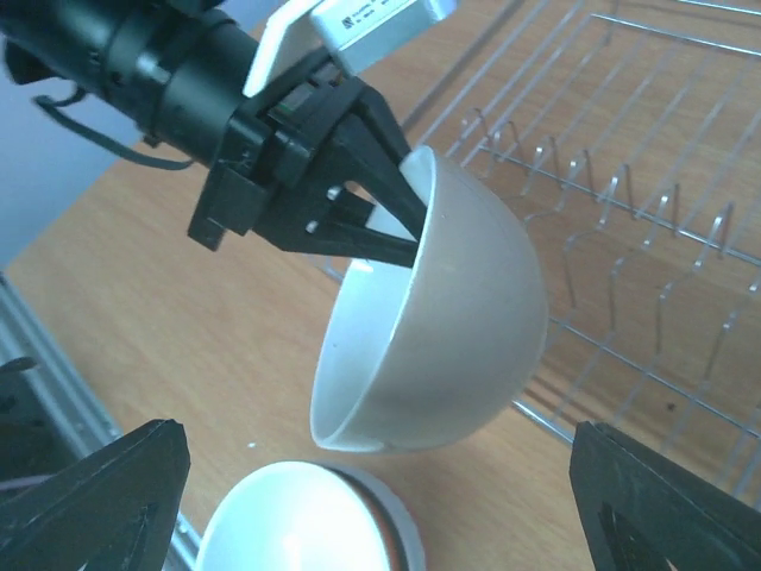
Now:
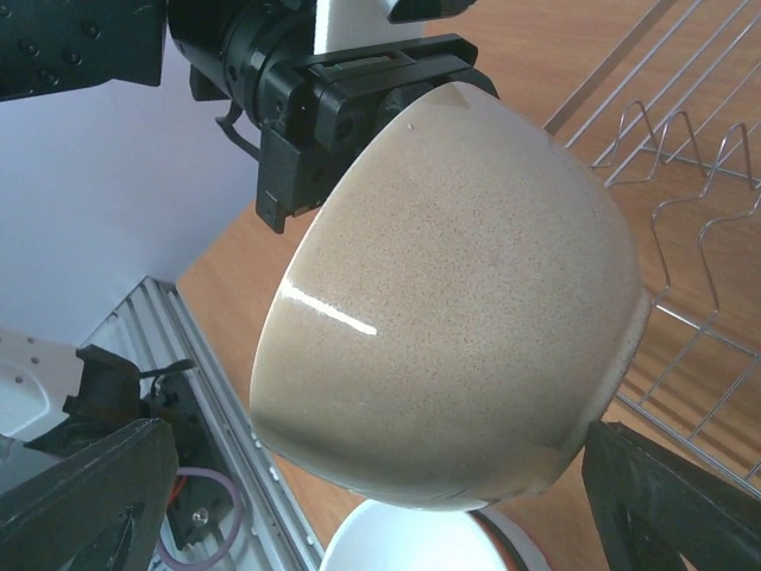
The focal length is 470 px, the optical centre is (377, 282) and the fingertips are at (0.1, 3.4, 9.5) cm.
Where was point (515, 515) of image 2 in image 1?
[378, 471]
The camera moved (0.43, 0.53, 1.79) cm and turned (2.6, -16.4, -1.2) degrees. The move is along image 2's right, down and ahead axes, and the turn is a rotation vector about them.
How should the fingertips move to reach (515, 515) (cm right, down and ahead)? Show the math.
Match in image 1: (378, 471)
Lens distortion: small
Without the rotation = (378, 471) rotated by (-2.6, 16.4, 1.2) degrees = (513, 506)
Disparity in y = 506 - 515 = -9 px, too small to triangulate
Depth: about 30.4 cm
Right of the camera: about 9.1 cm
Down from the camera: about 15.3 cm
Offset = (right, down, depth) - fingertips = (9.1, 15.3, 30.4) - (0.1, 3.4, 9.5) = (9.0, 11.9, 20.9) cm
Is that point where the fingertips would close? no
